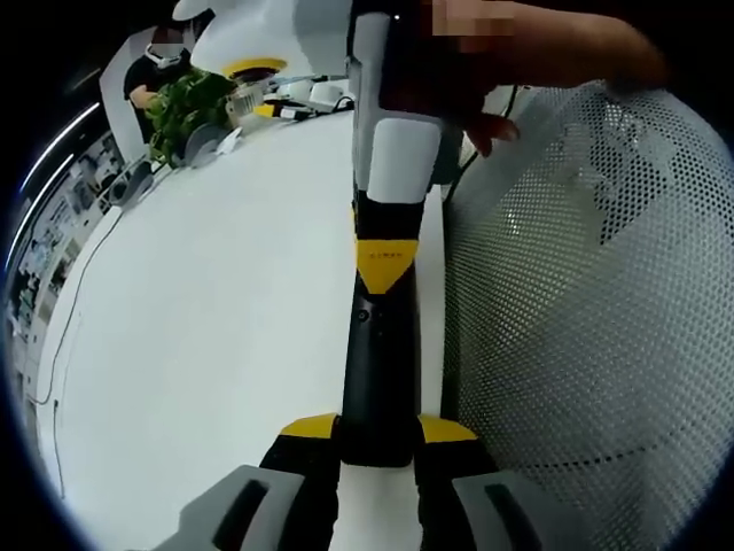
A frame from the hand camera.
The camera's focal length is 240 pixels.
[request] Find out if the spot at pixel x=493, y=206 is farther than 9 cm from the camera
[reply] Yes
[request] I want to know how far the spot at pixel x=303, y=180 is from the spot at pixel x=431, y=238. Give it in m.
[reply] 0.174
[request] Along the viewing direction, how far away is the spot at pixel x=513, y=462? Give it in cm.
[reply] 8.5
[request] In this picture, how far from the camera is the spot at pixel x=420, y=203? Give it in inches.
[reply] 3.4
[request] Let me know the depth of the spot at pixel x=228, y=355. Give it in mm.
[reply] 143
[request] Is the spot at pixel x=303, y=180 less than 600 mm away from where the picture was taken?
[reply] Yes
